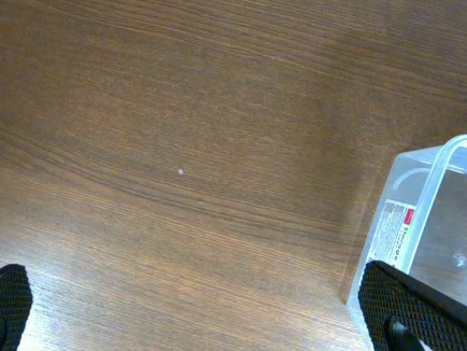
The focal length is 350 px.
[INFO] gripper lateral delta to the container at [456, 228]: 0.243 m right.
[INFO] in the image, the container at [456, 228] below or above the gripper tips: Above.
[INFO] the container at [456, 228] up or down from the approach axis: Down.
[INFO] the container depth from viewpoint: 0.325 m.
